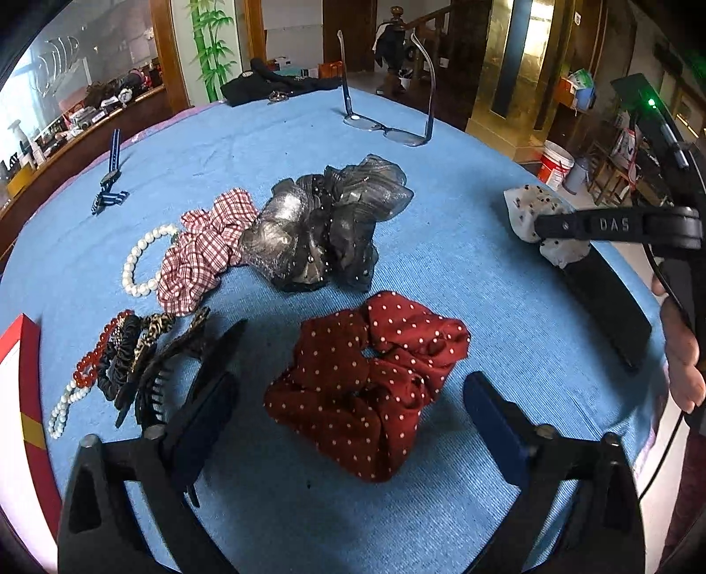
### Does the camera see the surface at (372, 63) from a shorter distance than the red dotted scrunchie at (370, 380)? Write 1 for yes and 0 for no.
0

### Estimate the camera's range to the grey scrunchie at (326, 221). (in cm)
about 14.0 cm

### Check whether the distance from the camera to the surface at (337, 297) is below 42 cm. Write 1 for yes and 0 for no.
1

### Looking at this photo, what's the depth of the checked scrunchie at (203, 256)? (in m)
about 0.156 m

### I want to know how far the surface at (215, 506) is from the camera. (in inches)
about 3.8 in

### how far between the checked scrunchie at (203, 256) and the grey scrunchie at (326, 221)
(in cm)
about 8.6 cm

